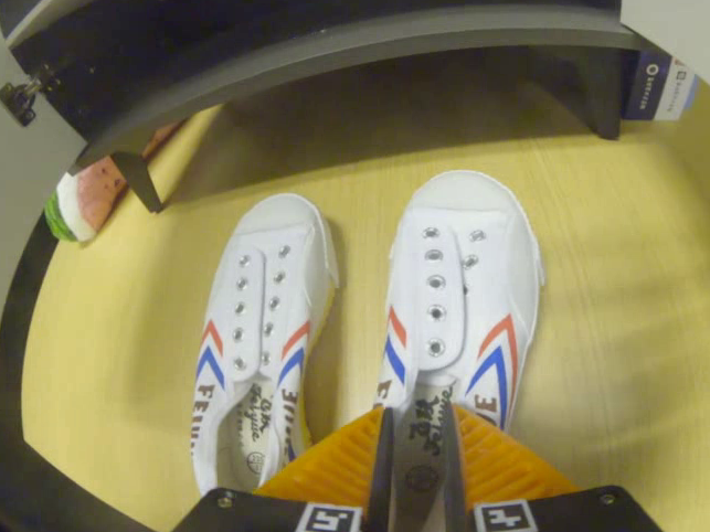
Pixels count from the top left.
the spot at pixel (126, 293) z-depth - 309 mm.
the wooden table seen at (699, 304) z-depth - 145 mm.
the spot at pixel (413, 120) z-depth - 300 mm.
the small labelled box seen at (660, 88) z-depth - 183 mm.
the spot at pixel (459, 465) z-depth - 91 mm.
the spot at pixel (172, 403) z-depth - 232 mm.
